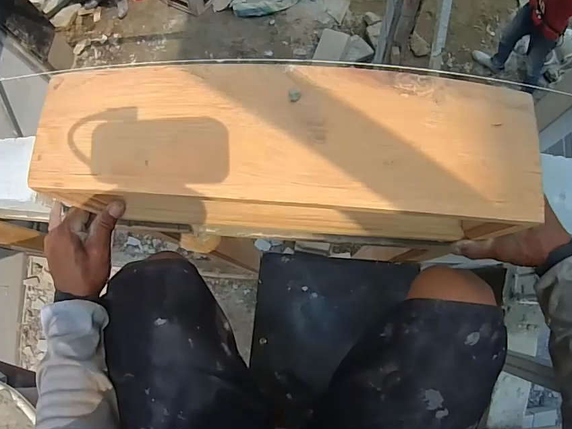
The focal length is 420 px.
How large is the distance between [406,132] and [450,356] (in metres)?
0.210

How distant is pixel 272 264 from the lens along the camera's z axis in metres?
0.773

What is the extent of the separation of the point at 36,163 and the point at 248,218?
0.708 ft

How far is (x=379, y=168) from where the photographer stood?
294mm

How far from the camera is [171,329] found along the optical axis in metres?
0.394

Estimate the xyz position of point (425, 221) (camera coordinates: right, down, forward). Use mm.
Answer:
(146, 7, 419)

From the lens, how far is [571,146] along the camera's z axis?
2.037 metres

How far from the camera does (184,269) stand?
43.6cm

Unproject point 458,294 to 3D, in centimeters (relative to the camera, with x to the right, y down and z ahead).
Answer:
(16.3, 7.4, 36.1)

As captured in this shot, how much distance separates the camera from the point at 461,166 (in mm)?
290

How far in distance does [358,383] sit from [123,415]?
251 millimetres

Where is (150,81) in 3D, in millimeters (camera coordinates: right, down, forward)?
(-108, -109, 313)

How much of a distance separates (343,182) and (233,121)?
0.093 metres

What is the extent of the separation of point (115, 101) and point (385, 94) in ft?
0.710

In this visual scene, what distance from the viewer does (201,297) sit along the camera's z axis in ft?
1.430

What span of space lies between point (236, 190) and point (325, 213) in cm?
14.7

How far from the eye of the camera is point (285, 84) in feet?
1.006

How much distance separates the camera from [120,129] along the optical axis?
0.309 m
